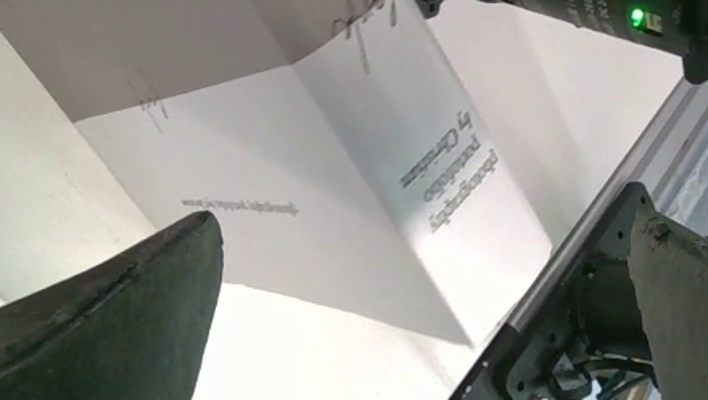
- Find the distance between the surface at x=563, y=363 and the camera. In m, please. Number only.
= 0.448
- The surface at x=510, y=183 and the surface at x=156, y=77: distance? In m, please. Number only.
= 0.104
- In this picture, how far from the camera is the surface at x=356, y=323? In m, please. Number only.
= 0.369
- does the camera sit more than 0.049 m from the surface at x=115, y=357
= Yes
- How far is the surface at x=406, y=191 from where the picture was taken? In m, please. Number only.
= 0.163
